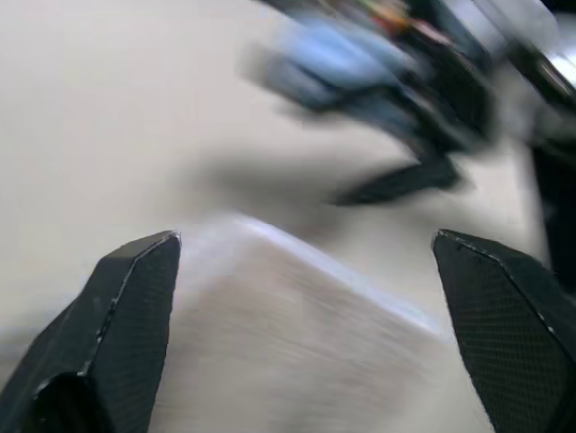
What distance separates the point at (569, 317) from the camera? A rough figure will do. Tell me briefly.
That's 6 centimeters.
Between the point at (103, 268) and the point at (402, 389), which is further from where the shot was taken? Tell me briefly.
The farther one is the point at (402, 389).
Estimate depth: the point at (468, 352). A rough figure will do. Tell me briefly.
The camera is 9 centimeters from the point at (468, 352).
